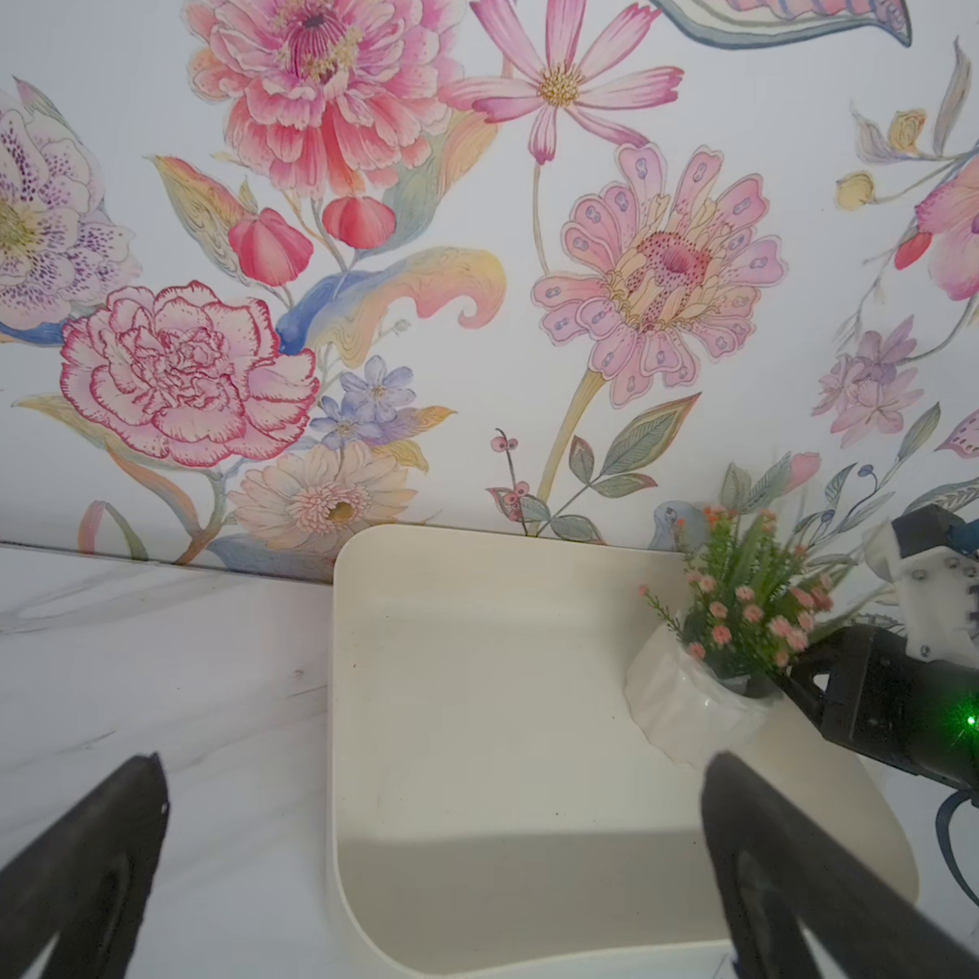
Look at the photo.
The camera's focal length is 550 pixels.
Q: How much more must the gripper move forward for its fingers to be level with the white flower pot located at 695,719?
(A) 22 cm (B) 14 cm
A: (A) 22 cm
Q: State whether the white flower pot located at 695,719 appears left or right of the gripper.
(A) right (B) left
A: (A) right
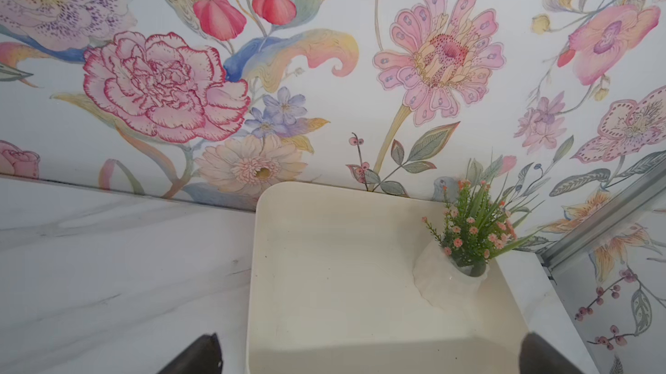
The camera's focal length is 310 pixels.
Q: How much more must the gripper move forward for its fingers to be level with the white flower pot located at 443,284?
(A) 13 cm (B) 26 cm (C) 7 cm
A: (B) 26 cm
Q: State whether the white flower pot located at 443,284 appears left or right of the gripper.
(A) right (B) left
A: (A) right
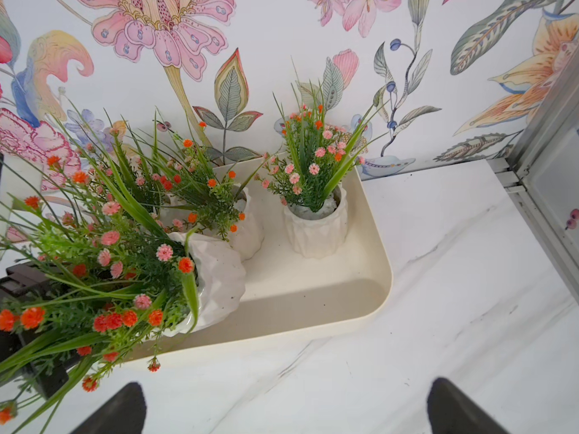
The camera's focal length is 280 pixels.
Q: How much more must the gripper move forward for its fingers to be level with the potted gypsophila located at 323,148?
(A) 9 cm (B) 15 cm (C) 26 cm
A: (C) 26 cm
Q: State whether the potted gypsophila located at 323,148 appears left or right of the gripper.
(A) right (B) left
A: (A) right
